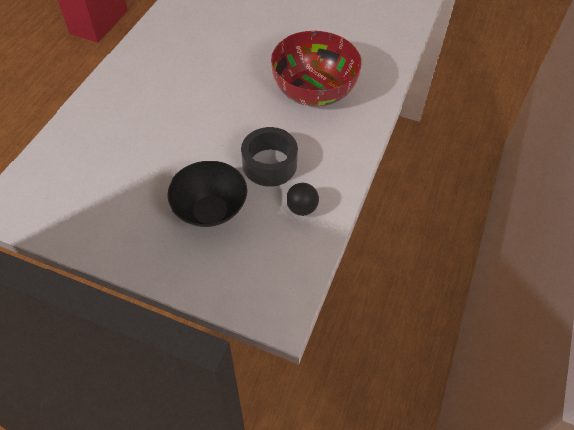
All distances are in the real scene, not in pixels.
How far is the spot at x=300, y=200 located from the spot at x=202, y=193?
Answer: 18.0cm
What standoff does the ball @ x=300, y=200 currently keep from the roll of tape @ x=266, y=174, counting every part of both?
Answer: 3.5cm
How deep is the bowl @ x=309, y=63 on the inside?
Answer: 7.5cm
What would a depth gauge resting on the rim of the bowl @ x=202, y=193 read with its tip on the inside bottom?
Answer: 5.3cm
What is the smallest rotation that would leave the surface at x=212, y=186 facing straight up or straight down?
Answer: 50 degrees
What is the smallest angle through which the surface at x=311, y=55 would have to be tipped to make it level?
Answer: 54 degrees
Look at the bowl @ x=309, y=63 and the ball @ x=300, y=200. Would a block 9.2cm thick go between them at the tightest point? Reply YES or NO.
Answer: YES
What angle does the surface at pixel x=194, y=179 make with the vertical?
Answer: 34 degrees
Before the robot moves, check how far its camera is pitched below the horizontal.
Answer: 56 degrees
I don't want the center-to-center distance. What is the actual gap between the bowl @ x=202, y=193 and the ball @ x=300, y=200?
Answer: 7.1cm
